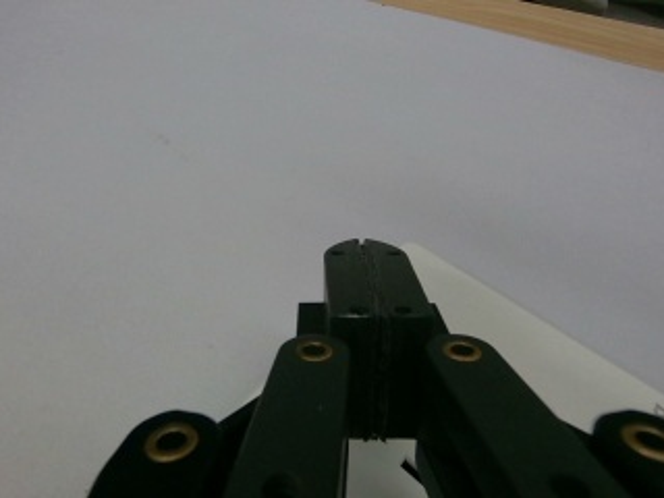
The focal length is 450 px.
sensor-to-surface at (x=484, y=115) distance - 219 millimetres
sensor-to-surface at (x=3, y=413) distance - 134 millimetres
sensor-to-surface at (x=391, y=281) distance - 90 millimetres
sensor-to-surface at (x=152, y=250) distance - 173 millimetres
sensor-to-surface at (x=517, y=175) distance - 193 millimetres
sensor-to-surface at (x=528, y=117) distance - 217 millimetres
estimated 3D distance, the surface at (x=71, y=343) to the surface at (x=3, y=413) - 27 millimetres
